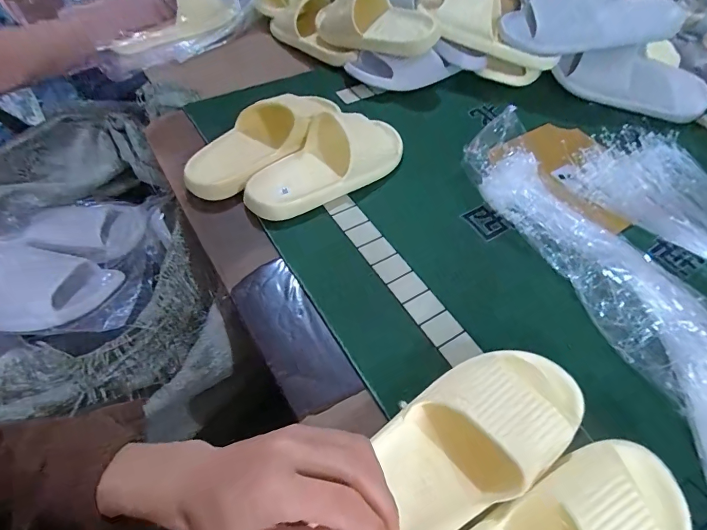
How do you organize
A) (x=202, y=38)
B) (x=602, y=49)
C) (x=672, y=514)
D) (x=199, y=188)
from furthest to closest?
(x=202, y=38), (x=602, y=49), (x=199, y=188), (x=672, y=514)

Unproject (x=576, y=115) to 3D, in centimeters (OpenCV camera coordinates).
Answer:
(42.8, -28.7, 76.3)

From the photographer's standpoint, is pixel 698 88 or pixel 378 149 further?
pixel 698 88

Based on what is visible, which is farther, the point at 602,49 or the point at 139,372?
the point at 602,49

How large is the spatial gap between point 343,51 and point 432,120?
0.682 ft

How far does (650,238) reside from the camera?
532mm

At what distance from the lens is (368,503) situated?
209 mm

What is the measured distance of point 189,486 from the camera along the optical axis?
233 millimetres

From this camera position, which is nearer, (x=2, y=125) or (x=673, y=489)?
(x=673, y=489)

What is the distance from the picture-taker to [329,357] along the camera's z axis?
407mm

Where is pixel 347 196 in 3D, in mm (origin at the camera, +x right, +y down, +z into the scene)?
(-8, -94, 546)

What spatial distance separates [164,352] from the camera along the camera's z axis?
48.7 centimetres

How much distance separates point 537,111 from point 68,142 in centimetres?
88.4

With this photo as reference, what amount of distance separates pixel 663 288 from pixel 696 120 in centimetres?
45.3

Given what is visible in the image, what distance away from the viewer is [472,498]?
0.308 m

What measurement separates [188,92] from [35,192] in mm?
306

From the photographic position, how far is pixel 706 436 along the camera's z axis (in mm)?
363

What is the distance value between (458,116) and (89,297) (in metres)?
0.640

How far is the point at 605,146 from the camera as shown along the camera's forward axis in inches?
23.07

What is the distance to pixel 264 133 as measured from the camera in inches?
24.93

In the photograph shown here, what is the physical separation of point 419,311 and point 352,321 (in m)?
0.075

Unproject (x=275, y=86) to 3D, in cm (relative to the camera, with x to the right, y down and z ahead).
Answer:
(-14.2, -32.4, 71.9)

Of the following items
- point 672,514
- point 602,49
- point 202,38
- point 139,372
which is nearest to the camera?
point 672,514
